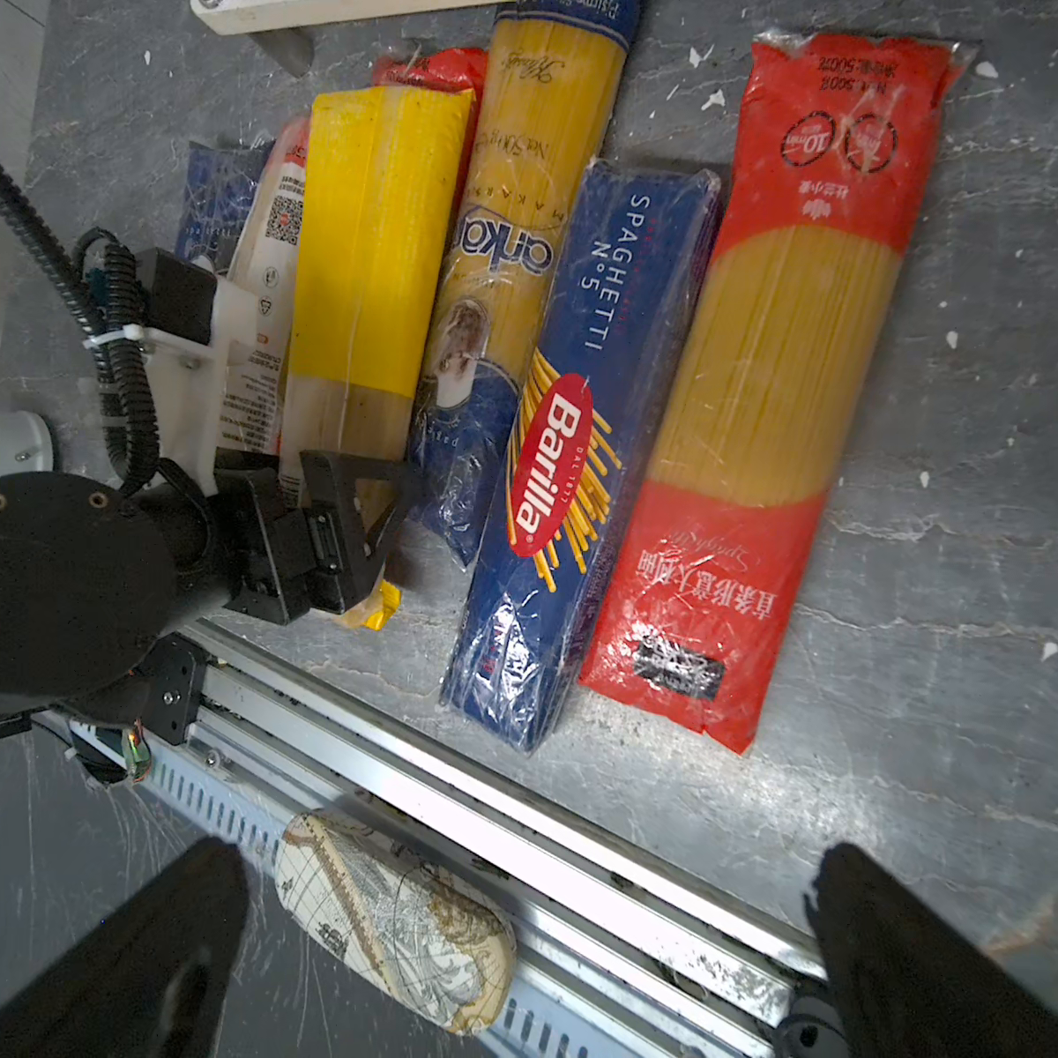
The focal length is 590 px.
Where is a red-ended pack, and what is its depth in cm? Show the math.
Location: (838, 134)
Endpoints: (685, 349), (856, 401)
Apparent size = √((856 − 685)² + (401 − 349)²) = 179 px
Physical size ≈ 7.5 cm
Depth = focal length × physical size ÷ apparent size = 590 × 7.5 ÷ 179 = 24.7 cm
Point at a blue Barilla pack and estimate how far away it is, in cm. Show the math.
Location: (644, 222)
Endpoints: (513, 431), (644, 469)
Apparent size = √((644 − 513)² + (469 − 431)²) = 136 px
Physical size ≈ 6.5 cm
Depth = focal length × physical size ÷ apparent size = 590 × 6.5 ÷ 136 = 28.2 cm
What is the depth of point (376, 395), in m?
0.311
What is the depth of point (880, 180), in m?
0.237
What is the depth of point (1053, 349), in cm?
24.1
